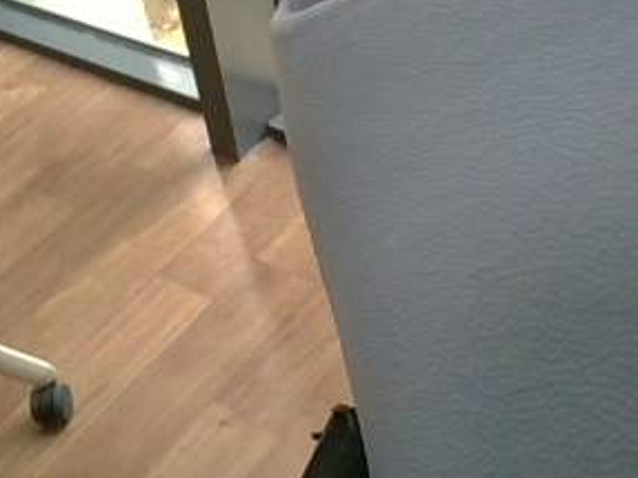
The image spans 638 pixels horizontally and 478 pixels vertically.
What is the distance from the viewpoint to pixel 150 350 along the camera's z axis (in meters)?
1.047

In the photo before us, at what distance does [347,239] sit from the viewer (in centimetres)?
7.9

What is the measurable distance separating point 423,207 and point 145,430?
3.077 feet

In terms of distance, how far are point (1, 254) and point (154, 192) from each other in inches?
8.96

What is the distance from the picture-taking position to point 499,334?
6.8 cm

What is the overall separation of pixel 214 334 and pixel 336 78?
99.3 centimetres

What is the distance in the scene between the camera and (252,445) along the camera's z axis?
0.940 metres

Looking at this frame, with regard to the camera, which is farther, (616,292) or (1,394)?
(1,394)

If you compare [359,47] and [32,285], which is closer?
[359,47]

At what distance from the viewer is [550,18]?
7.0 cm

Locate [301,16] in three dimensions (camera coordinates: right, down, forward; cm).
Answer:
(-0.2, -2.1, 8.3)

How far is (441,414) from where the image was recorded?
7.0 centimetres

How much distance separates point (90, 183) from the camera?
4.263 feet

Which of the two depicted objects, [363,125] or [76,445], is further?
[76,445]

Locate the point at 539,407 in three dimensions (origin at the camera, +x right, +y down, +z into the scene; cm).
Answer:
(1.6, 1.3, 6.6)

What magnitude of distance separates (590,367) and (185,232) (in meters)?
1.151

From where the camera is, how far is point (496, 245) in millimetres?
68

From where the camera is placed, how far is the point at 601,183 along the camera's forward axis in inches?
2.55

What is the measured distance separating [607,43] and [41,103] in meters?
1.510

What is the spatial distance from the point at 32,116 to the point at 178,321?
0.569m

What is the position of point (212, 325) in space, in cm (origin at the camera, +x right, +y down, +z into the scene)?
(-12.9, 10.5, 106.9)
